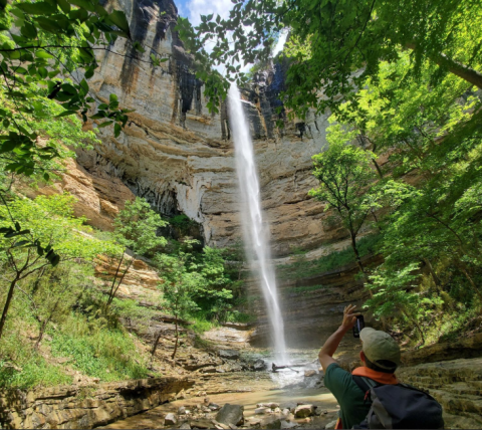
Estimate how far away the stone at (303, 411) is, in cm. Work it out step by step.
Edges: (293, 412), (315, 410)
Physical size ≈ 38.6 cm
Size in the image = √((315 − 293)² + (412 − 410)²) = 22 px
Focal length ≈ 260 px
Depth = focal length × physical size ÷ size in the image = 260 × 38.6 ÷ 22 = 456.2 cm
